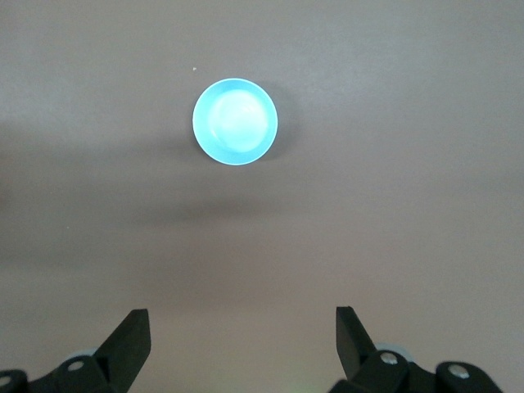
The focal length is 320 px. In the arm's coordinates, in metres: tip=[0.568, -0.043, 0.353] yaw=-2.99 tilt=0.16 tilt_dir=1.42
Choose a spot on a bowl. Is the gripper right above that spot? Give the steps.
Bowl: at (235, 122)
Going straight down, the gripper lands at: (265, 176)
Gap right in the image ≈ -0.046 m
Gap up in the image ≈ 0.084 m
Image right, in the arm's axes = (cos(yaw), sin(yaw)) = (cos(-2.99), sin(-2.99)) = (-0.989, -0.151)
Image up, in the arm's axes = (-sin(yaw), cos(yaw)) = (0.151, -0.989)
Move = gap right × image right + gap up × image up = -0.046 × (-0.989, -0.151) + 0.084 × (0.151, -0.989) = (0.058, -0.076) m
Goal = tip + move = (0.568, -0.043) + (0.058, -0.076) = (0.626, -0.119) m
Length of the move = √(0.058² + (-0.076)²) = 0.096 m
Lined up (within 0.02 m)? 0.096 ≥ 0.02, so no
